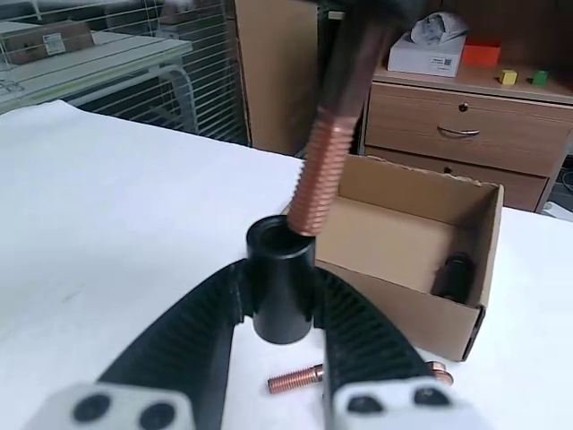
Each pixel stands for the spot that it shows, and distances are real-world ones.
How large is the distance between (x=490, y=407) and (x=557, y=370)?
2.31 inches

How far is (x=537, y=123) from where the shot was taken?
3.244 ft

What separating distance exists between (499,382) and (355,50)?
0.249 m

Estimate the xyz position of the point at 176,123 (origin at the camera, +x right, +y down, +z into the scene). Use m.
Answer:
(-0.324, -0.253, 1.112)

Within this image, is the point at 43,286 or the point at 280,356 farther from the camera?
the point at 43,286

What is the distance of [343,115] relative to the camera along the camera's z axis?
89 mm

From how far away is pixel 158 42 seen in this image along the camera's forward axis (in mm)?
1026

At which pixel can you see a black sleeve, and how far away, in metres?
(278, 269), 0.113 metres

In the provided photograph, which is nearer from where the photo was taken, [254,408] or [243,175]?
[254,408]

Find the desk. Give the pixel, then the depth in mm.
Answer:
[107, 198], 421 mm

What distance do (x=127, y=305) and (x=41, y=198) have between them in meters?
0.198

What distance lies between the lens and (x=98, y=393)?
2.98 inches

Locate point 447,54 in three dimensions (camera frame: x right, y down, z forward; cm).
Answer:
(40.4, -42.7, 107.4)

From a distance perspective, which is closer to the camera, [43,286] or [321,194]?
[321,194]

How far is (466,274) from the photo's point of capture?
1.009 feet

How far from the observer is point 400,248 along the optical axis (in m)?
0.356

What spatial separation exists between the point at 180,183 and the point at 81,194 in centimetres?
10.2

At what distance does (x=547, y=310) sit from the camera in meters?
0.303

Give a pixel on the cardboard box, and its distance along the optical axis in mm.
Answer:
(393, 296), 265 mm

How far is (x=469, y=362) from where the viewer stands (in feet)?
0.877
